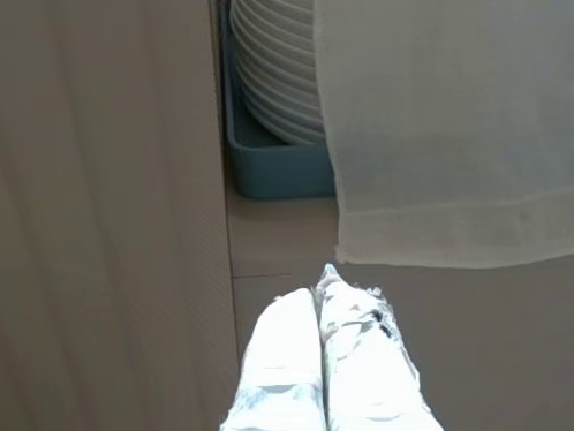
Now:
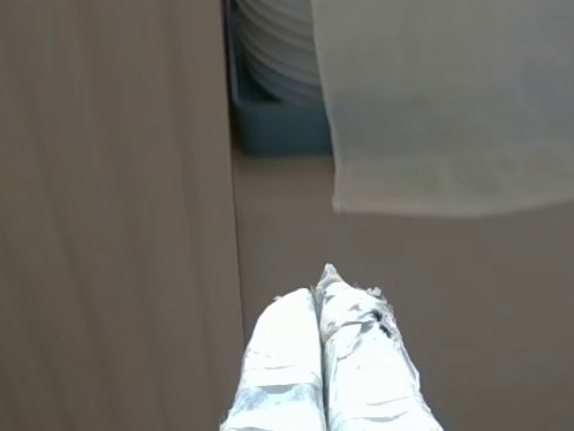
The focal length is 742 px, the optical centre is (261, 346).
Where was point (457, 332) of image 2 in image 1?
[467, 380]
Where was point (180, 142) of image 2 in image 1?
[168, 191]
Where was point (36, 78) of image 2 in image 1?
[9, 126]
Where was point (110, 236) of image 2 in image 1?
[94, 288]
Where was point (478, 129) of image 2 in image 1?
[493, 172]
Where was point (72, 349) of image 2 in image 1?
[56, 402]
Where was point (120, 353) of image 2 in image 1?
[108, 405]
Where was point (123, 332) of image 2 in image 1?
[111, 385]
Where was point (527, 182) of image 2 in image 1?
[545, 229]
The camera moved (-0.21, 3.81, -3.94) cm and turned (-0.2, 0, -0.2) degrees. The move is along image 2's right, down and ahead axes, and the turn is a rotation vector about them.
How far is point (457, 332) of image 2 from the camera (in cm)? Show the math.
In image 1: (467, 380)
Lens distortion: small
Corrected for the turn = (467, 380) rotated by (0.2, 0, 0.2) degrees = (467, 378)
Disparity in y = 378 − 332 = 46 px
Pixels from centre = 378 − 346 = 32 px
Depth = (focal length × move down − pixels from centre × move ahead) / disparity = (742 × 3.81 − 32 × (-3.94)) / 46 = (2827.02 − (-126.08)) / 46 = 2953.1 / 46 = 64.2 cm
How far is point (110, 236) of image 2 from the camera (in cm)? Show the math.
In image 1: (94, 288)
Lens distortion: small
Corrected for the turn = (94, 288) rotated by (0.2, 0, 0.2) degrees = (94, 285)
Disparity in y = 285 − 236 = 49 px
Pixels from centre = 285 − 346 = -61 px
Depth = (focal length × move down − pixels from centre × move ahead) / disparity = (742 × 3.81 − (-61) × (-3.94)) / 49 = (2827.02 − 240.34) / 49 = 2586.68 / 49 = 52.8 cm
